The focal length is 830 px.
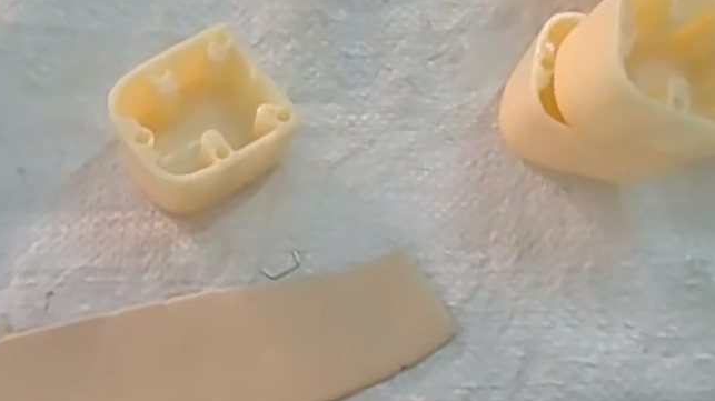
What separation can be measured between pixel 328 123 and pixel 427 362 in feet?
0.32

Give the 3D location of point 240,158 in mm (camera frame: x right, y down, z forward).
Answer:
(-41, -15, 287)

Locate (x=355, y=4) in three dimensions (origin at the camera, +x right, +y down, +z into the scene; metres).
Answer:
(-0.001, -0.079, 0.334)

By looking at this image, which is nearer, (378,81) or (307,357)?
(307,357)

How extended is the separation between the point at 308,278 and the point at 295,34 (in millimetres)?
100

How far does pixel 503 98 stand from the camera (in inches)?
12.99

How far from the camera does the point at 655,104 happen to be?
26.7cm

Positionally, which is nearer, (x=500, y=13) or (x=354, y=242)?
(x=354, y=242)

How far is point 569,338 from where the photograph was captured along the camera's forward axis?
0.981 ft

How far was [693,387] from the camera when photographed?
0.30 m

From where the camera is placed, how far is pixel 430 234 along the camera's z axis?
30.8 centimetres

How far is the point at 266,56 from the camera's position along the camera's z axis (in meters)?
0.33

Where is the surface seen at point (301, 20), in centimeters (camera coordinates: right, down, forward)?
(-2.2, -7.2, 33.3)

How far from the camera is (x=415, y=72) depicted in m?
0.33

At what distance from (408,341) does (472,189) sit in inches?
2.50

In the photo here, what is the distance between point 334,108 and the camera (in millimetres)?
324

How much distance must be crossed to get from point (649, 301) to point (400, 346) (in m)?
0.09

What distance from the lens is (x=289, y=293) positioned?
0.30m

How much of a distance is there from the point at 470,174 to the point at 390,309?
6.2 centimetres

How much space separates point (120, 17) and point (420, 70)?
0.395 feet
